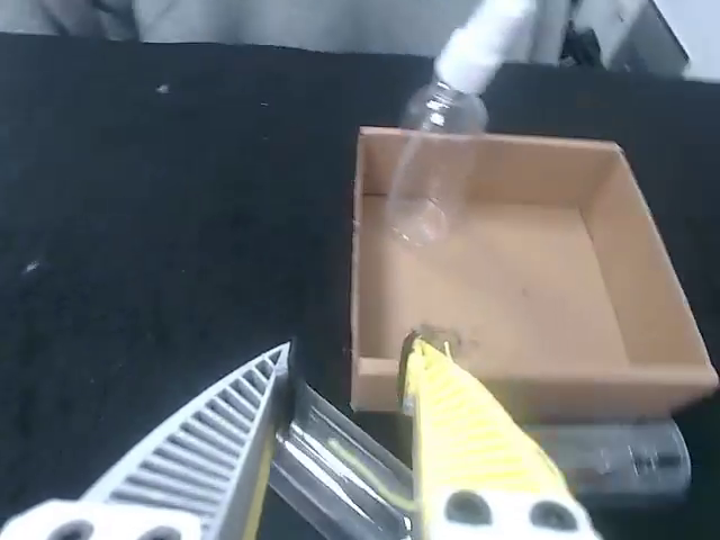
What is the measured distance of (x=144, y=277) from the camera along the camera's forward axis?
30.1 cm

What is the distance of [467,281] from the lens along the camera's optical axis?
1.003 feet

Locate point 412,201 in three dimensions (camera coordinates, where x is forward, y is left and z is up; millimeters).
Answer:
(324, -42, 40)

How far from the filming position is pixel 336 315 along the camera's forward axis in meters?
0.290

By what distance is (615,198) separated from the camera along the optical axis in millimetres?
307

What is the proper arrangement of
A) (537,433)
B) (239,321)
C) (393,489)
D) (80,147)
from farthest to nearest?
(80,147), (239,321), (537,433), (393,489)

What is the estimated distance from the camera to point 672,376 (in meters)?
0.225

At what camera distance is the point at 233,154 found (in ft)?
1.186

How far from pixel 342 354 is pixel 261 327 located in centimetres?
4.8

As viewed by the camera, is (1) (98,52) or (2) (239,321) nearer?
(2) (239,321)

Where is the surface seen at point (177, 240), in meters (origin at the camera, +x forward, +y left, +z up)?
(0.317, 0.105, 0.016)

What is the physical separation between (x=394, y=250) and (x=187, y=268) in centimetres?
12.6

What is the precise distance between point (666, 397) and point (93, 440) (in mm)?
270

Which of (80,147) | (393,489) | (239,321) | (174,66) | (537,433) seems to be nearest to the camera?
(393,489)

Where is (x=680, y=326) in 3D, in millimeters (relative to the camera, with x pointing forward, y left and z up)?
(246, -160, -29)

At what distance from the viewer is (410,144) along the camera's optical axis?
0.289m

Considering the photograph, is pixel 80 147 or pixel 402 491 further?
pixel 80 147

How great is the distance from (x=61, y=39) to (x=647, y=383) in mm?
493

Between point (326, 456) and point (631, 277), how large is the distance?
0.196 meters

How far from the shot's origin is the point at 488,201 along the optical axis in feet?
1.081

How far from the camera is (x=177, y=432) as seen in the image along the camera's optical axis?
9.3 cm

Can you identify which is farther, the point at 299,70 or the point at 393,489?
the point at 299,70

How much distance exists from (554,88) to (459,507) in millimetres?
411
